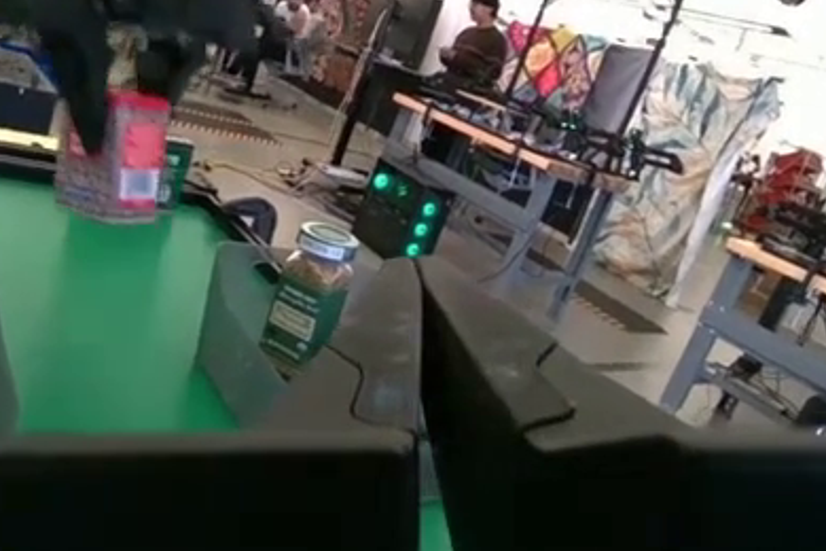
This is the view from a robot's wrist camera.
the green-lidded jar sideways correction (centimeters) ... left by 3.1
